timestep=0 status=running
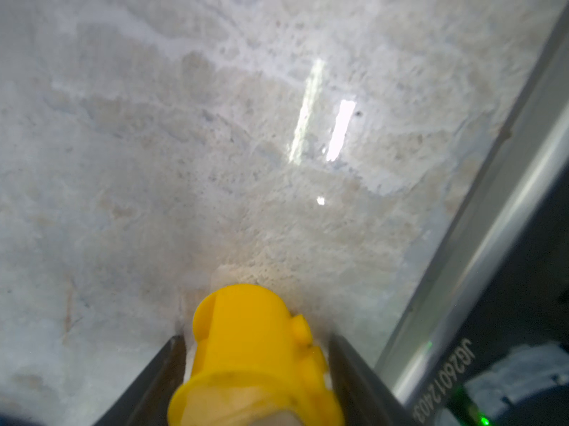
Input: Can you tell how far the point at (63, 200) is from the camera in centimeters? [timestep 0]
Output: Close to 7 cm.
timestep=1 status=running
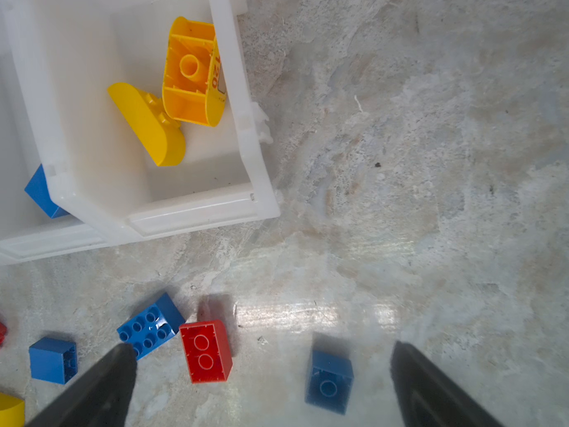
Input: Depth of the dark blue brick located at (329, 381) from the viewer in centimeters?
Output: 23 cm from the camera.
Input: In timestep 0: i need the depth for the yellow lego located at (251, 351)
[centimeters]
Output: It's roughly 6 cm from the lens.
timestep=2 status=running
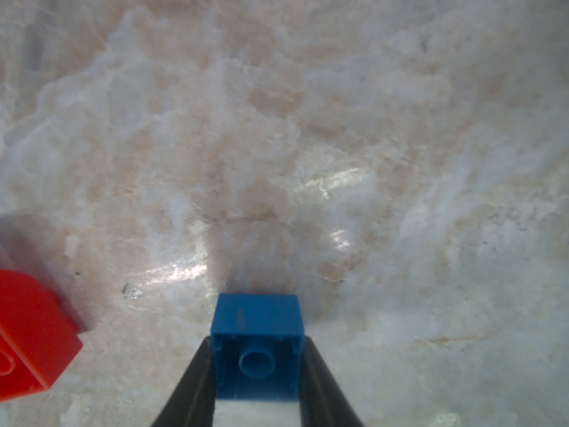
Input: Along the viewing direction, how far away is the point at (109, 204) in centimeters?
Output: 8 cm.
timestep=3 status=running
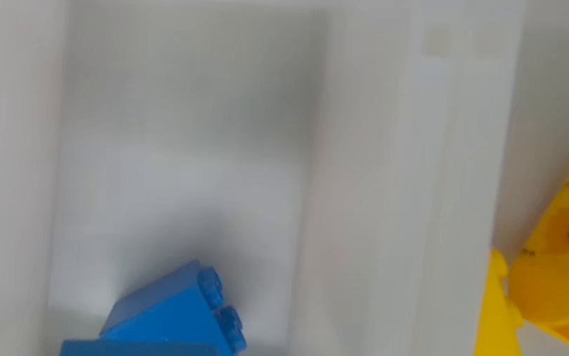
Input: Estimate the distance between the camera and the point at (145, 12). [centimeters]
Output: Roughly 18 cm from the viewpoint.
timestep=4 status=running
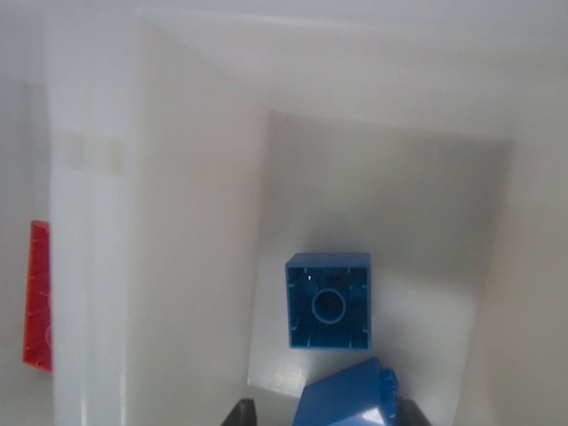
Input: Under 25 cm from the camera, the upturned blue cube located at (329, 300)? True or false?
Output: True
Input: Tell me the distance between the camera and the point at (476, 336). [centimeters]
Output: The point at (476, 336) sits about 12 cm away.
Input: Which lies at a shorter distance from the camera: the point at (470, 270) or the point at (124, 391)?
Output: The point at (124, 391) is nearer the lens.
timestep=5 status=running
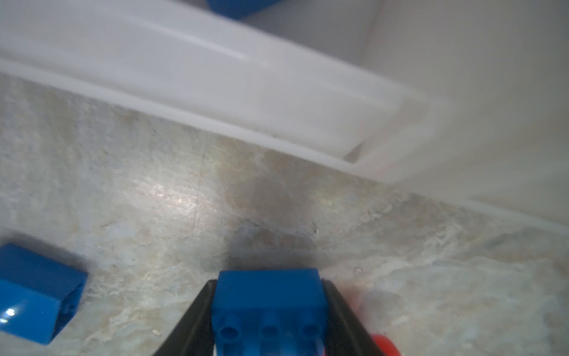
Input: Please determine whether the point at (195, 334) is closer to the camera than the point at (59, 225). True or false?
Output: True
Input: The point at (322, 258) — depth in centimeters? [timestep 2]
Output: 10 cm.
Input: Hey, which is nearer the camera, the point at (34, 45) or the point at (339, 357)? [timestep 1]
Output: Closer: the point at (34, 45)
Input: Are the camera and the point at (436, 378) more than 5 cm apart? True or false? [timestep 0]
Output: True
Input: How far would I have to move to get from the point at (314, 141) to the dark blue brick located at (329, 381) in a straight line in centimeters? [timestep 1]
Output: roughly 18 cm
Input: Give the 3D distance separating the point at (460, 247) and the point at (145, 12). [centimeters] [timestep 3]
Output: approx 13 cm
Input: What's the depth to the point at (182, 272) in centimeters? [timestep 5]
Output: 11 cm from the camera.
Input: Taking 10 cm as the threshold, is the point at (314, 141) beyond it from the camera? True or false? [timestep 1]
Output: True
